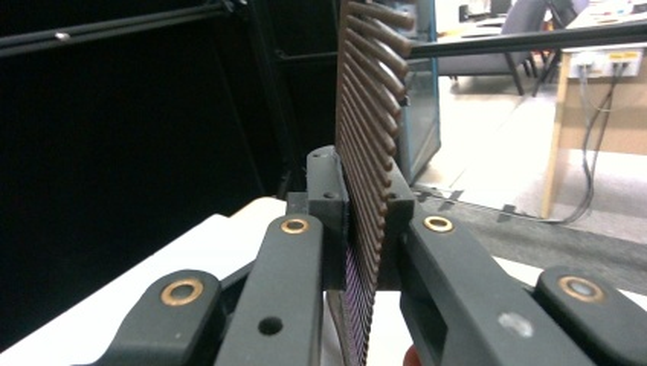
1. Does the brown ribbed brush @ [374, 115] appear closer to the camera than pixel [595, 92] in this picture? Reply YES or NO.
YES
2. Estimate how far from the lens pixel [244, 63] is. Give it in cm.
About 133.4 cm from the camera.
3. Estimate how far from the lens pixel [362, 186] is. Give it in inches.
Roughly 3.1 in.
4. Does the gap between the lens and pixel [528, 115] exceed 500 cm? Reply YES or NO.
NO
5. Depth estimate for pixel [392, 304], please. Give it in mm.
Somewhere near 349 mm.
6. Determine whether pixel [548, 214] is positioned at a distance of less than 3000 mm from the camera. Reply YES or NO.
YES
